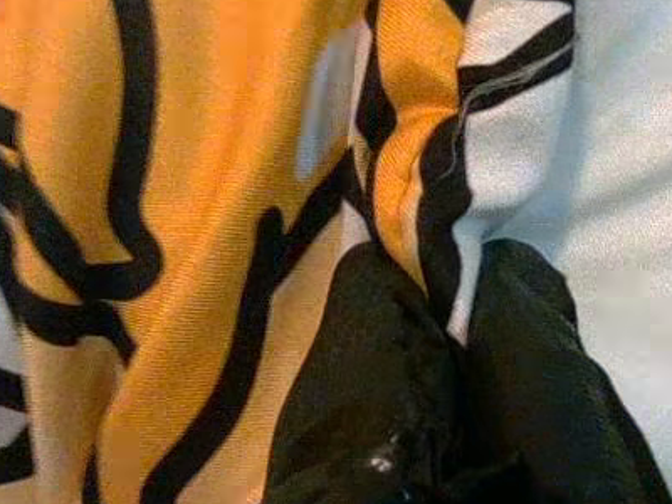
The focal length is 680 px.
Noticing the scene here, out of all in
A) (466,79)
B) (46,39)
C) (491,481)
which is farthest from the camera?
(46,39)

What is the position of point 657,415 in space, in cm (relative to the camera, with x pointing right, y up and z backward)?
(4.8, -2.5, -10.1)

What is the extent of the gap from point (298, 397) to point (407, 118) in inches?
1.55

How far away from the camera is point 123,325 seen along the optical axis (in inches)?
4.34

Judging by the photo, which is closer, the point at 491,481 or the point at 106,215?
the point at 491,481

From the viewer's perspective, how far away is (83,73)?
101 millimetres

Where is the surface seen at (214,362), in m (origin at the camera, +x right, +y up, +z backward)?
(-0.018, -0.016, -0.106)

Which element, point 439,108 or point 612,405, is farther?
point 439,108

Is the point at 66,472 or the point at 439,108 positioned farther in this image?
the point at 66,472

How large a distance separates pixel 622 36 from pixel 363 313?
0.191ft

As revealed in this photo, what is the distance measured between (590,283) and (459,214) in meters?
0.035

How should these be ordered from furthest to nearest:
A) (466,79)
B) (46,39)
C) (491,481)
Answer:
(46,39) → (466,79) → (491,481)

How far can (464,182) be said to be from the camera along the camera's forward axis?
7.6 centimetres

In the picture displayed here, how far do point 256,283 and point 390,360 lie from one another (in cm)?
4.1

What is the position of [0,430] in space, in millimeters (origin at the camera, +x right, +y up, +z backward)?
(-54, -29, -117)

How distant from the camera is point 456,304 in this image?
75 millimetres

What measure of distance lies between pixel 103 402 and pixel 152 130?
0.148 ft

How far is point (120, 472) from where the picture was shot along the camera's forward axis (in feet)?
0.369

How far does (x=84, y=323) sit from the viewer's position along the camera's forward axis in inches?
4.32

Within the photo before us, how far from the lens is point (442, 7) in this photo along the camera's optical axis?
87 mm

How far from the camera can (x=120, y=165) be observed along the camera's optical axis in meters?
0.105

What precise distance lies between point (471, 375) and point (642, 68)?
0.057 m

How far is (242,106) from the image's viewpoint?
3.92 inches
